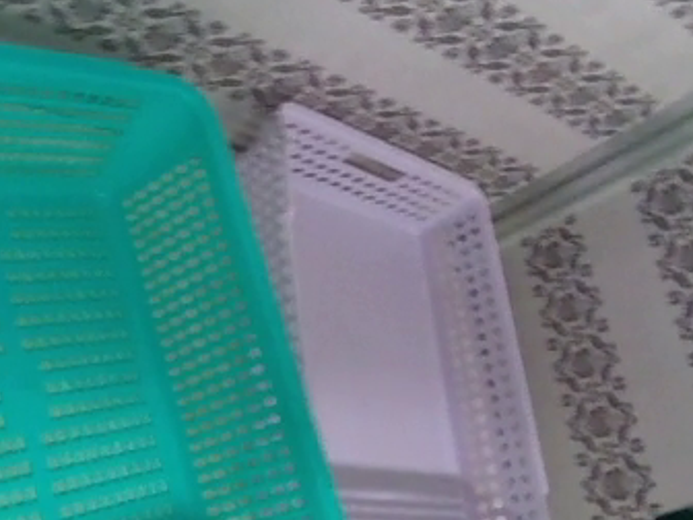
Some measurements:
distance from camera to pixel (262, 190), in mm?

636 millimetres

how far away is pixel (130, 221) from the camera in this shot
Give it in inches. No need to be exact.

22 inches

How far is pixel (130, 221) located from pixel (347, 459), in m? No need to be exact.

0.25 metres

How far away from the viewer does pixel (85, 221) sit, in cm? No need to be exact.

56 centimetres

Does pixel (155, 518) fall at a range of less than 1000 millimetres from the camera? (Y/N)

Y

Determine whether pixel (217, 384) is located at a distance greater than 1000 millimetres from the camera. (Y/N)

N

